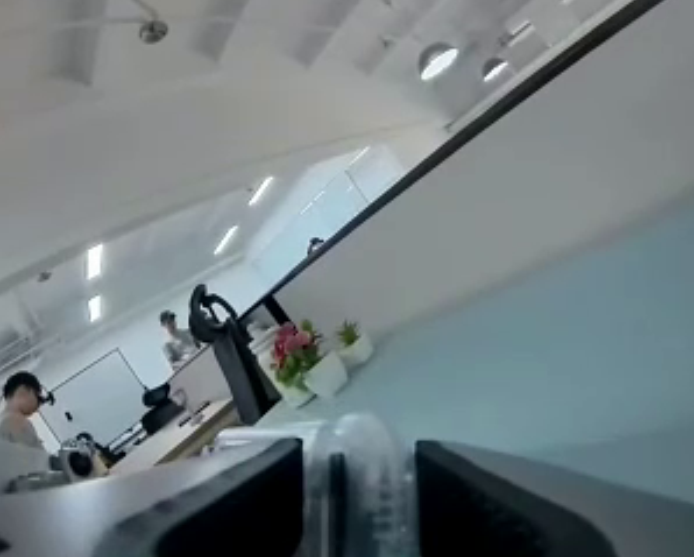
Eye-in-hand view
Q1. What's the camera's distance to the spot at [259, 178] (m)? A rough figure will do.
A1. roughly 3.45 m

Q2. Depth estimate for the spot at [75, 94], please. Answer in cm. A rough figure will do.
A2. roughly 234 cm

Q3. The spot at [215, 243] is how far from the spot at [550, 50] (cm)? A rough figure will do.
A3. roughly 637 cm

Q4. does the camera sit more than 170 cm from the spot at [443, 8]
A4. yep

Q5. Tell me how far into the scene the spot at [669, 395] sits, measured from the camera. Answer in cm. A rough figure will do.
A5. roughly 19 cm

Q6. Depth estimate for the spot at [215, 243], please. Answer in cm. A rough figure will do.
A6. roughly 581 cm

